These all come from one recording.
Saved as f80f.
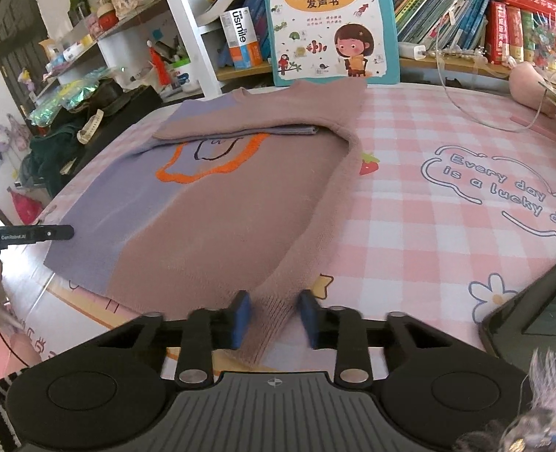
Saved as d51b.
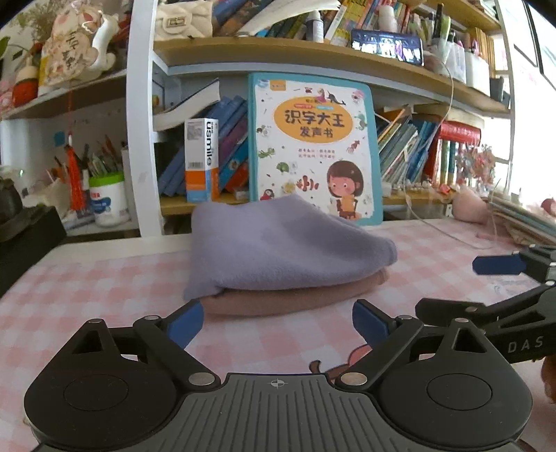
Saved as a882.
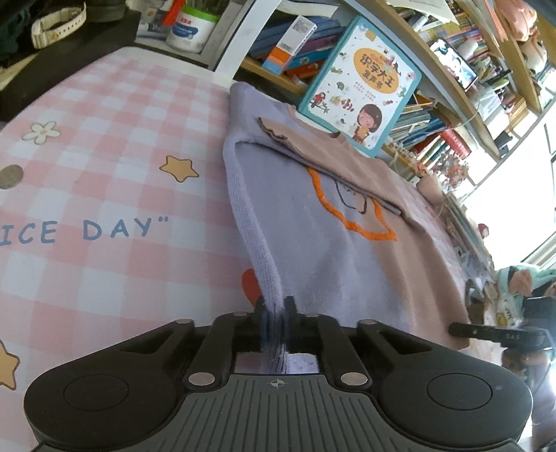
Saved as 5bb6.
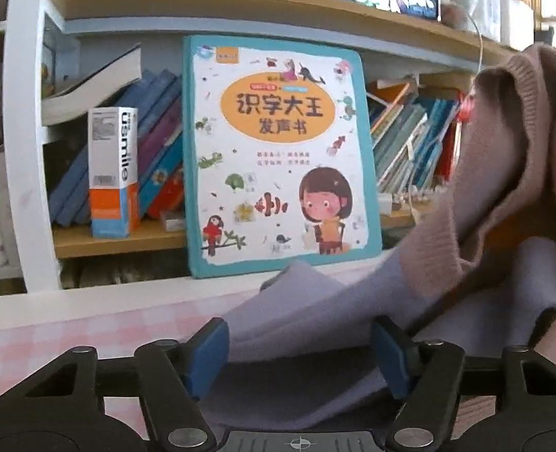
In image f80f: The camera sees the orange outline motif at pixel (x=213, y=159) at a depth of 0.321 m.
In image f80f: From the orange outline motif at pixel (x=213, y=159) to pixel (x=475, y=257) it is 0.293 m.
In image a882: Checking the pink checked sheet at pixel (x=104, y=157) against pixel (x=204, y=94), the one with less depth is the pink checked sheet at pixel (x=104, y=157).
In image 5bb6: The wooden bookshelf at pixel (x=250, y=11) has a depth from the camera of 0.449 m.
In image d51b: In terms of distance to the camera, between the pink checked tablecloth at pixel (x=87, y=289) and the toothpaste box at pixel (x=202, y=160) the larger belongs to the toothpaste box.
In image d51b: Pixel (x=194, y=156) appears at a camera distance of 0.403 m.
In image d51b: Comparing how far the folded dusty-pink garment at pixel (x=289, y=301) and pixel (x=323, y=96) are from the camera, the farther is pixel (x=323, y=96).
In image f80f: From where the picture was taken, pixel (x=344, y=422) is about 0.041 m away.
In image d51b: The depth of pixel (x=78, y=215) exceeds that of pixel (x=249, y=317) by 0.222 m.
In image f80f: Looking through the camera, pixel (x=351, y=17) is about 0.376 m away.
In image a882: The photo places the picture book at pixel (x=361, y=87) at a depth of 0.503 m.
